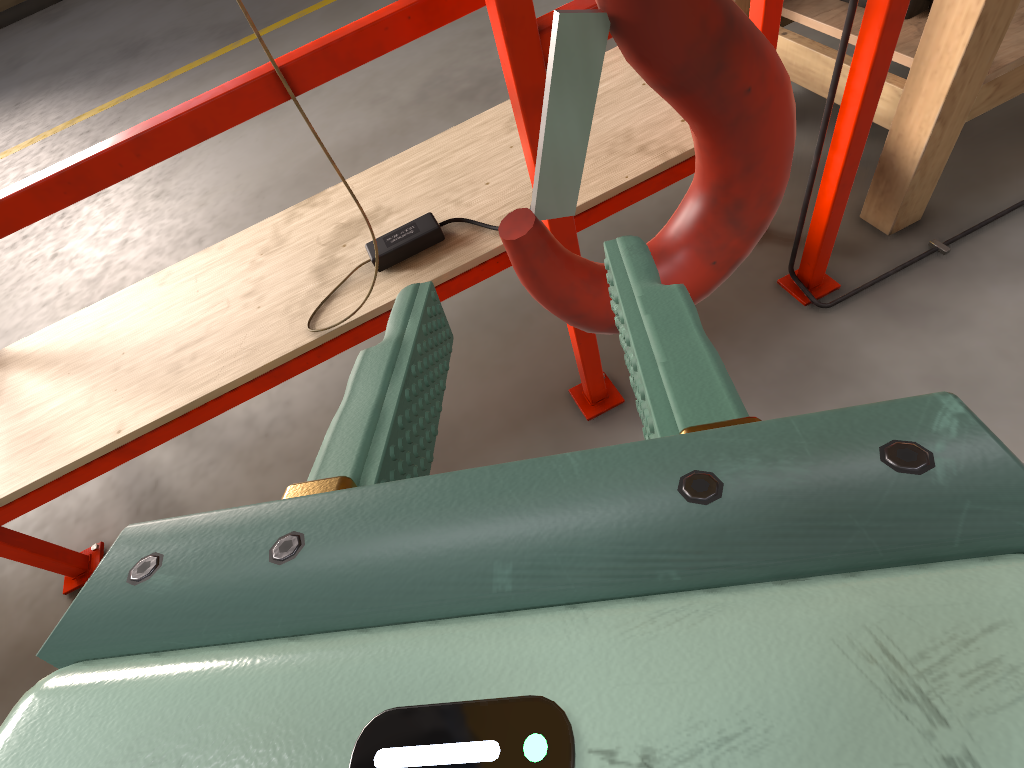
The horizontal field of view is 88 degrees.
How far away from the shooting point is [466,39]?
1.89 m

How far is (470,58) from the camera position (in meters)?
1.80

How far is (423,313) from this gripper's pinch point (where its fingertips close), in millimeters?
31

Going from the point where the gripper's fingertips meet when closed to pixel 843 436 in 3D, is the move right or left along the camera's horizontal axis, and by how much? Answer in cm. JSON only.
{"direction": "right", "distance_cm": 3.3}

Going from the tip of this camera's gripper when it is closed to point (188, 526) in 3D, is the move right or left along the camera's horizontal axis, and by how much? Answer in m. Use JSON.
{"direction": "left", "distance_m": 0.048}

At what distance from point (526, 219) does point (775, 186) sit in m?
0.09

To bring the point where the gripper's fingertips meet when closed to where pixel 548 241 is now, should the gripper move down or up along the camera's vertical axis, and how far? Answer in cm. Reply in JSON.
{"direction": "up", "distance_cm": 2.3}

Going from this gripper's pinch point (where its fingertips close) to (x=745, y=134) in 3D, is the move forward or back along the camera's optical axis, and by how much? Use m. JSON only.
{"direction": "forward", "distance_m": 0.025}

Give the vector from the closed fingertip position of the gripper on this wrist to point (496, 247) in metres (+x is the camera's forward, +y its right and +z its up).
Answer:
(0.695, -0.028, 0.190)

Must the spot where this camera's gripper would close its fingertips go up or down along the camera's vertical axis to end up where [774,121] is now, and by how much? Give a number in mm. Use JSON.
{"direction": "up", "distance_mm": 60}

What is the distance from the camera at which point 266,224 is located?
1.05 metres

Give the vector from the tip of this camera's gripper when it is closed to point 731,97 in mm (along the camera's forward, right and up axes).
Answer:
(12, 63, 61)

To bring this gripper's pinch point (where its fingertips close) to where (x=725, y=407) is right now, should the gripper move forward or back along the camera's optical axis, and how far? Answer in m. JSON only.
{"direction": "back", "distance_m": 0.067}

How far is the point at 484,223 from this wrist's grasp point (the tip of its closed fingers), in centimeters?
76.5

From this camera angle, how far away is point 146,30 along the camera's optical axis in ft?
9.79

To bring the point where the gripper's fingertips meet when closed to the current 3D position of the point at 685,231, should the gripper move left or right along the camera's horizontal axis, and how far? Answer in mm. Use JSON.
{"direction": "right", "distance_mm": 66}

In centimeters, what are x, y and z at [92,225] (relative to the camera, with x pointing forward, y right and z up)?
(179.8, -141.0, 53.3)

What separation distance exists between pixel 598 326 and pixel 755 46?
0.340 feet

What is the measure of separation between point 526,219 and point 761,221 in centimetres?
9.4

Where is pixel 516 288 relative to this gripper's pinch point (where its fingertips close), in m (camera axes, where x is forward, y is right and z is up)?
(0.987, 0.006, 0.177)
